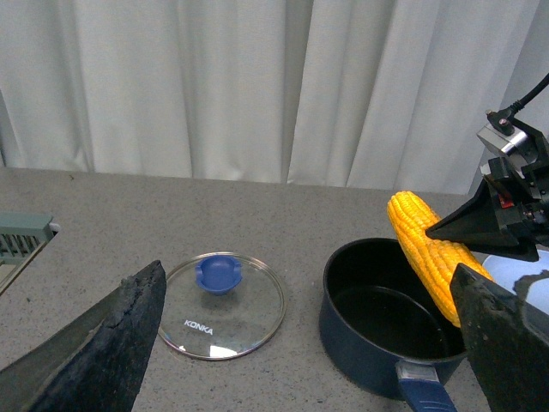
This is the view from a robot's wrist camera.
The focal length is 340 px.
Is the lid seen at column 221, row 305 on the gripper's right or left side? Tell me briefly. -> For the lid seen at column 221, row 305, it's left.
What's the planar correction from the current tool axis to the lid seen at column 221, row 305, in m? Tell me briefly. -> Shift 0.078 m left and 0.259 m down.
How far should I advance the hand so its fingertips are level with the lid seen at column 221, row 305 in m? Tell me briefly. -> Something like 0.244 m.
